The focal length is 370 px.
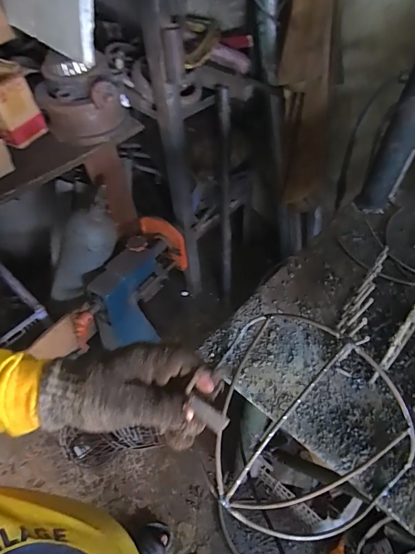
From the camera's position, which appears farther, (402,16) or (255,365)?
(402,16)

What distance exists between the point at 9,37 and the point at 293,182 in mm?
922

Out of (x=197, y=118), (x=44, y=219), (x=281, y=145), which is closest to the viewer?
(x=281, y=145)

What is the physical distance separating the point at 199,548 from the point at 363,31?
4.921ft

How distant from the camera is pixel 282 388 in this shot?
44.2cm

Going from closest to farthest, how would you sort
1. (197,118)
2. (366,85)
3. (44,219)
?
1. (366,85)
2. (197,118)
3. (44,219)

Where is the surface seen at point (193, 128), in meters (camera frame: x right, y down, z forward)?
(-0.048, -0.555, 1.471)

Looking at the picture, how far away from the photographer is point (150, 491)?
1143mm

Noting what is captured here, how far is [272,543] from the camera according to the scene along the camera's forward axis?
1.011 metres

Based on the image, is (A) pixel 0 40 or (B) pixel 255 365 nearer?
(B) pixel 255 365

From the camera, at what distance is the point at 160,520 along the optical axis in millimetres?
1085

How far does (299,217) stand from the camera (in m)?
1.287

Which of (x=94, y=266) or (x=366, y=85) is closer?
(x=366, y=85)

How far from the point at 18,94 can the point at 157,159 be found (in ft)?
1.997

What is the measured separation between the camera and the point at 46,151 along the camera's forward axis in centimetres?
104.0

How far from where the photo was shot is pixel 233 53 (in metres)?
1.157

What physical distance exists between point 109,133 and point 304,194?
0.608m

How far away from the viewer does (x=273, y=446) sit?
0.709 metres

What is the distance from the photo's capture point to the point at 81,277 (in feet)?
4.124

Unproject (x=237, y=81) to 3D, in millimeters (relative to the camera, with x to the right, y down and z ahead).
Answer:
(93, -562, 1134)

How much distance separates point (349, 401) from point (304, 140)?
0.878 m

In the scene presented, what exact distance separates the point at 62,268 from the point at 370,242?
1001 mm

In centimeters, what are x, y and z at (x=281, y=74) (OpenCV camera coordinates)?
(19.3, -50.7, 98.0)
